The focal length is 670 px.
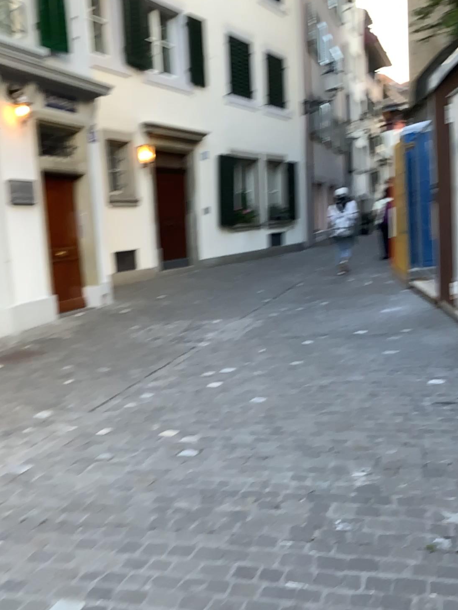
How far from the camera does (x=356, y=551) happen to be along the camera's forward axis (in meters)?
2.43

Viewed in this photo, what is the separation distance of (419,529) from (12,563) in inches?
61.2

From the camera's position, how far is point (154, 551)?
8.36 feet

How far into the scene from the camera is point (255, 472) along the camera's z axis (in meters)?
3.27

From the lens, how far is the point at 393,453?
336 cm

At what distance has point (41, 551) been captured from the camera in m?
2.61

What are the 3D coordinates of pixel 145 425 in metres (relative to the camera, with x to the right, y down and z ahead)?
(-0.53, 0.76, 4.18)

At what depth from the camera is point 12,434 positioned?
4.14 meters

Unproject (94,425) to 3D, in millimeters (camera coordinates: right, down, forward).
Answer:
(-855, 771, 4249)

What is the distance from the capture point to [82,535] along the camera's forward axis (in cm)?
273

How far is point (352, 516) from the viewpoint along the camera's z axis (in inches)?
106

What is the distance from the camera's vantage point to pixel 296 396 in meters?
4.52

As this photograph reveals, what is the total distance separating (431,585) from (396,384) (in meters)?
2.51

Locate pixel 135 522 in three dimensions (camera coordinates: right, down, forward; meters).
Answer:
(-0.39, 0.92, 2.81)
